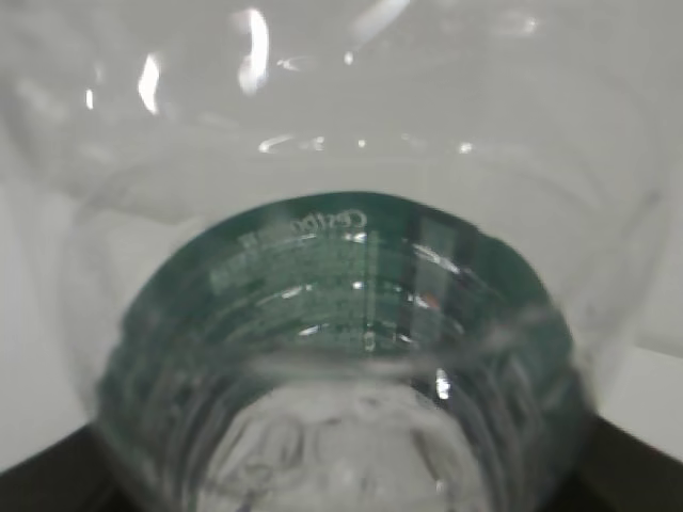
Taking 20 cm as the threshold, is the point at (519, 435) beyond it from the camera? Format: JSON
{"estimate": false}
Estimate, in the real 3D scene, the distance from the point at (624, 416) to the point at (33, 346). Measure in centimetres. Format: JSON
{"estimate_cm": 40.5}
Find the distance between the point at (111, 494) and the camera. Measure in centimetres. Format: JSON
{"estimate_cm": 6.2}
